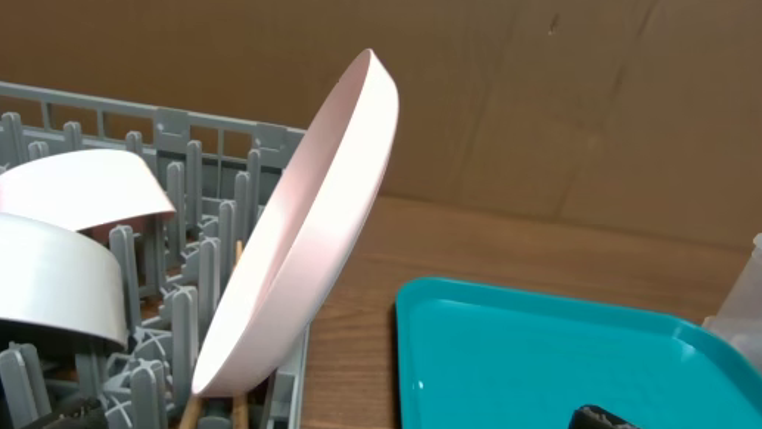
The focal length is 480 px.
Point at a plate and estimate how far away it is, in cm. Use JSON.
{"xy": [302, 232], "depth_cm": 15.4}
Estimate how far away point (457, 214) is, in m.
0.605
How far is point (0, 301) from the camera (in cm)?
17.9
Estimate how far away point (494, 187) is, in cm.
61.4
